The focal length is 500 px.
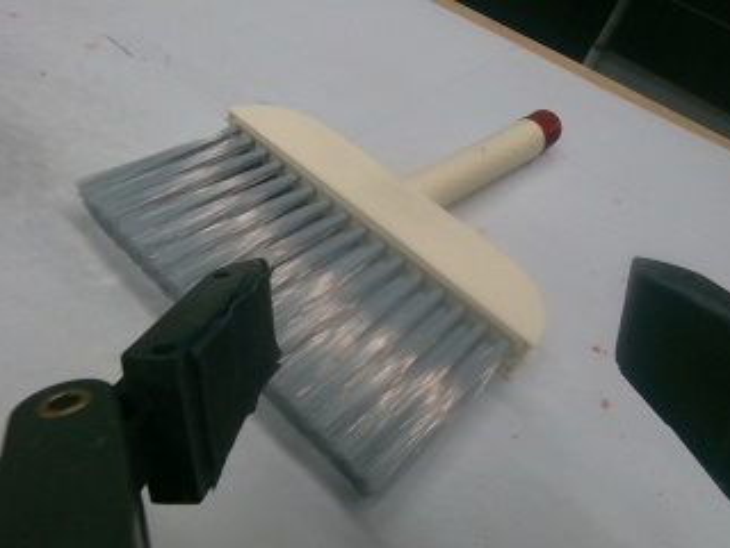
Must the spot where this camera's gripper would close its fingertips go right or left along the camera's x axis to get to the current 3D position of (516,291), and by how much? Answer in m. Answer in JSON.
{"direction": "right", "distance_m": 0.037}

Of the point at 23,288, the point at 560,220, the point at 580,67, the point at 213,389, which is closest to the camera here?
the point at 213,389

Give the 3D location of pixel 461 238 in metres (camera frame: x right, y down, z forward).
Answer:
(0.038, -0.014, 0.190)

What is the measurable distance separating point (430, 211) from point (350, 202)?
3.2cm

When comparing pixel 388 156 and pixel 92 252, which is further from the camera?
pixel 388 156

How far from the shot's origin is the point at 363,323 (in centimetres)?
16.4

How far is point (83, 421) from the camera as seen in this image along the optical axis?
62mm

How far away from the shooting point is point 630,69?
1439 millimetres

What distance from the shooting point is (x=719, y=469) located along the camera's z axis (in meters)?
0.070

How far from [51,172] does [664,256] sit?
29.0 cm

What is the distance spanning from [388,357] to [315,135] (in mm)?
109

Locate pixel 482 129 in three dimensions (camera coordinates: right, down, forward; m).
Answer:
(0.074, -0.091, 0.306)

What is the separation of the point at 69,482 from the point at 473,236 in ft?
0.527

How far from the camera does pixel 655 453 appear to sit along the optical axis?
0.171m

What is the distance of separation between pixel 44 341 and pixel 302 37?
0.854 ft

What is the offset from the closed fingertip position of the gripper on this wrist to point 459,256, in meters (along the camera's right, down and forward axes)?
(0.017, -0.013, 0.072)

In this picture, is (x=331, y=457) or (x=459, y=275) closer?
(x=331, y=457)

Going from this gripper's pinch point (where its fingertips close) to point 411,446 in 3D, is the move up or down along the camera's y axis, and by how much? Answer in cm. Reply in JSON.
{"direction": "down", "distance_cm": 4.2}

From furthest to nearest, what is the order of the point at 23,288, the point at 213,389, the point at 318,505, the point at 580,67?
the point at 580,67
the point at 23,288
the point at 318,505
the point at 213,389

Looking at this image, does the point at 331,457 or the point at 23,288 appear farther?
the point at 23,288

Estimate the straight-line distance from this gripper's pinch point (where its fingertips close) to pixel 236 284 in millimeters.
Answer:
47

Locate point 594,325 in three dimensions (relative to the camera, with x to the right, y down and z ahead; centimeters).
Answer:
(10.1, 2.2, 20.9)

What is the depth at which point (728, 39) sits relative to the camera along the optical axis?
1.253 meters

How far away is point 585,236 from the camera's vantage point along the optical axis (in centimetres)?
25.2

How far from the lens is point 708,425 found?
0.072 meters

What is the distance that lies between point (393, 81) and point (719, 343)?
0.289 metres

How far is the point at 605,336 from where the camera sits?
0.206 m
